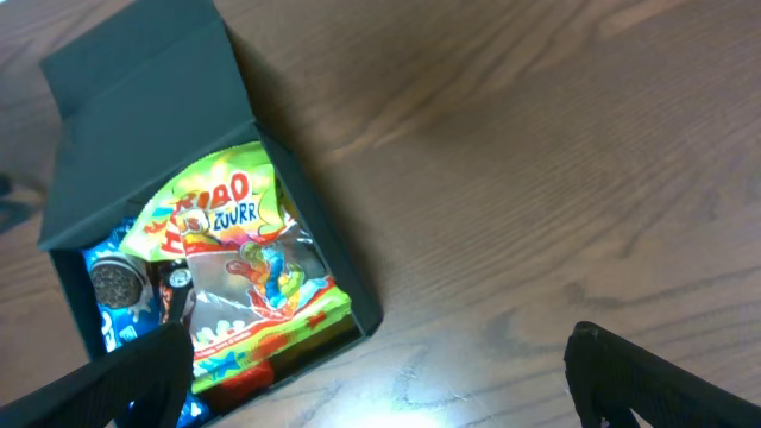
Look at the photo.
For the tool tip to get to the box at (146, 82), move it 23.0 centimeters left, 3.1 centimeters up and 32.5 centimeters forward.
